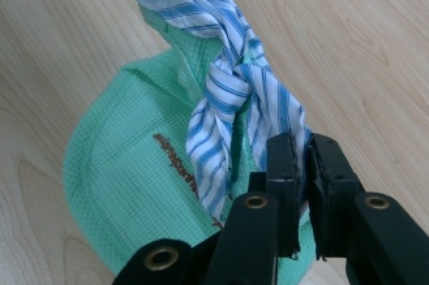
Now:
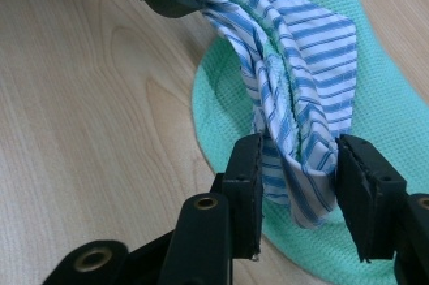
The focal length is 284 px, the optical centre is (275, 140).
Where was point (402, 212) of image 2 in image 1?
on the gripper
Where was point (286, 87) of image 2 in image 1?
moved
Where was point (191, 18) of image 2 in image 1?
[71, 93]
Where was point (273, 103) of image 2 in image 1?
moved
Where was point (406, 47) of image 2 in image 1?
hidden
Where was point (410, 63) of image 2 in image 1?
hidden
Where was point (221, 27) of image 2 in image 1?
moved
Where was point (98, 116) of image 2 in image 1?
out of view
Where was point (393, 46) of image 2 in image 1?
hidden
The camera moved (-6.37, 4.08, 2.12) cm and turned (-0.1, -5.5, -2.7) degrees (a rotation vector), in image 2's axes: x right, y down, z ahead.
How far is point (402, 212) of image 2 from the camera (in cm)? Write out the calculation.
In image 1: it moves with the camera, so can't triangulate
Depth ~ 7.0 cm
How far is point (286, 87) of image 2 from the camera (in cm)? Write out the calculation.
In image 1: it moved, so can't triangulate
Depth ~ 11.2 cm
